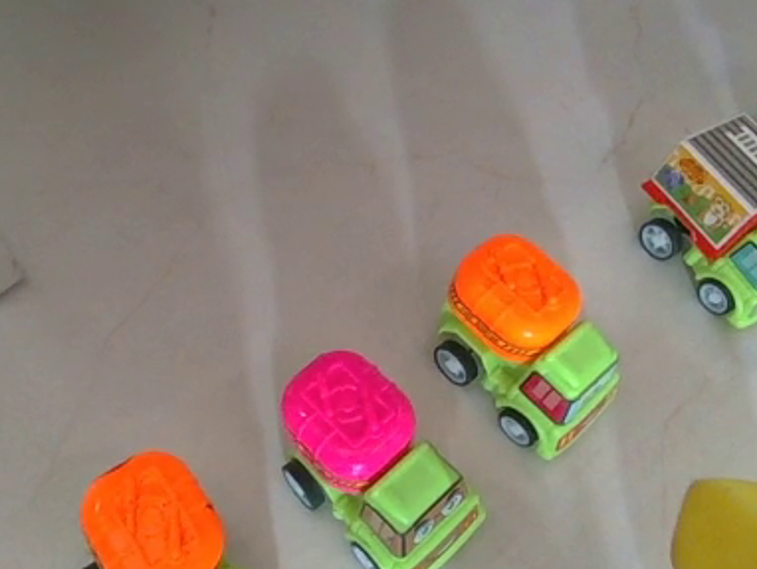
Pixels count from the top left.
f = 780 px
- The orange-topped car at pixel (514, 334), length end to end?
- 0.051m.
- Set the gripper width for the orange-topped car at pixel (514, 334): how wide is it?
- 0.035m.
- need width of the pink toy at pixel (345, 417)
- 0.028m.
